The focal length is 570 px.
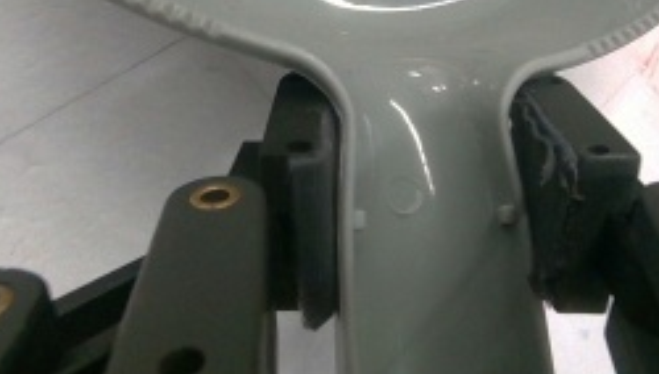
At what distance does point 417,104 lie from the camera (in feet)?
0.304

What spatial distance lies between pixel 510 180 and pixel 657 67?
0.466 feet

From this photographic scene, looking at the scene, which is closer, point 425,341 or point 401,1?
point 425,341

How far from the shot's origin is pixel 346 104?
0.090m

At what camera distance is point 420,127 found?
9.1 cm

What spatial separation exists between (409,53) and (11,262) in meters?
0.096

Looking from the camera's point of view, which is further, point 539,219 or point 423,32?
point 423,32

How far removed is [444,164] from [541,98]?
19 mm

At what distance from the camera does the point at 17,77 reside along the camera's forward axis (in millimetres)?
143

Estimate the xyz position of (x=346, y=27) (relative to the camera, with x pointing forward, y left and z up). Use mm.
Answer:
(113, -4, 32)

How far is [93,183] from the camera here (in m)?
0.139

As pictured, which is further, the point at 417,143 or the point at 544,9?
the point at 544,9

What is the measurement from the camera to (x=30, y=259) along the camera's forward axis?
131mm

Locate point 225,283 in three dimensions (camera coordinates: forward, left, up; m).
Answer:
(0.063, 0.011, -0.010)

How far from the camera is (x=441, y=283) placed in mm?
84

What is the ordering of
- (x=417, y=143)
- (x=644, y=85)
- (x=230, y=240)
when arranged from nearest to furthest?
(x=230, y=240), (x=417, y=143), (x=644, y=85)

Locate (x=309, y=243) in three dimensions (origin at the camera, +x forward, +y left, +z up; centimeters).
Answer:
(8.0, 0.3, -0.8)

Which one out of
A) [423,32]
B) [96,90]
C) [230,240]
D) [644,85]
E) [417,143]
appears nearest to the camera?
[230,240]

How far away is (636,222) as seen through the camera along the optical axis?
73mm

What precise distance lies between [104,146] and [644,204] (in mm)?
119

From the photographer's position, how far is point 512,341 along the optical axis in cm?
8.0

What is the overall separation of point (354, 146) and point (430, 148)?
0.040 feet
